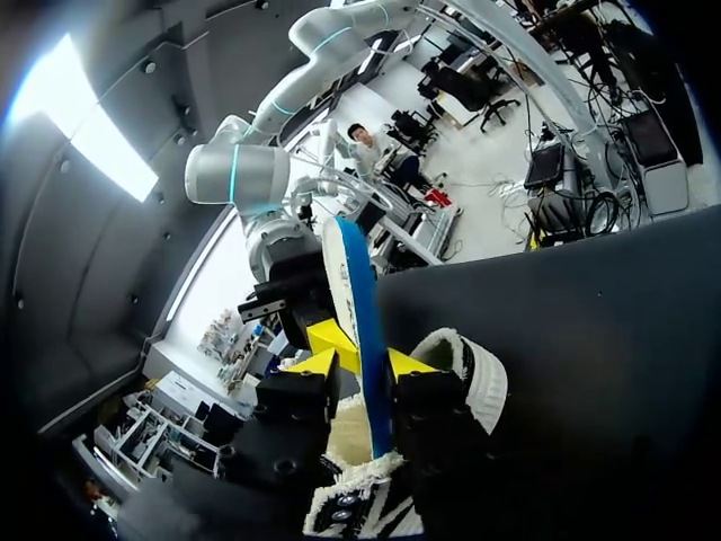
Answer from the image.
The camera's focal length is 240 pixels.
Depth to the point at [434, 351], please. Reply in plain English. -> The photo places the point at [434, 351] at a depth of 0.14 m.
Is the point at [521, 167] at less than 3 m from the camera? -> Yes.
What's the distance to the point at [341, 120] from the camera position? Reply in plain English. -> The point at [341, 120] sits 4.69 m from the camera.
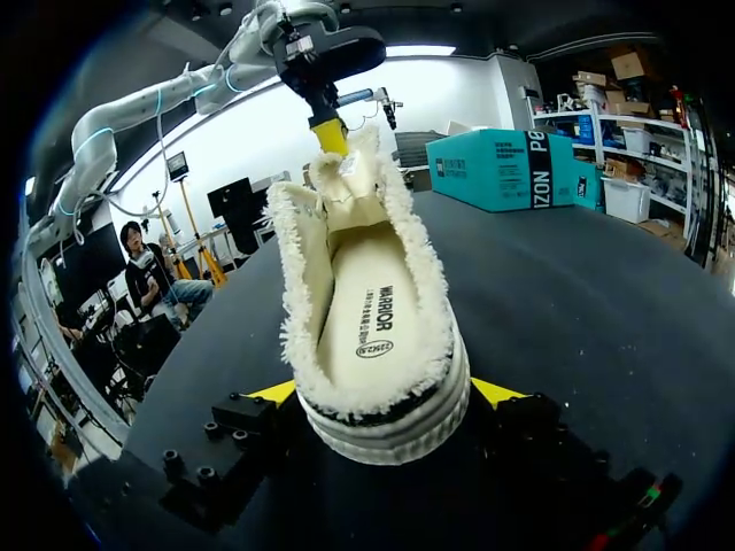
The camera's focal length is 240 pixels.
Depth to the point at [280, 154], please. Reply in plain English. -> The photo places the point at [280, 154] at a depth of 2.78 m.
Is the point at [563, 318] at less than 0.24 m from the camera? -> Yes.
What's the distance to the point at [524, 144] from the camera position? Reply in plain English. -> The point at [524, 144] sits 0.30 m from the camera.
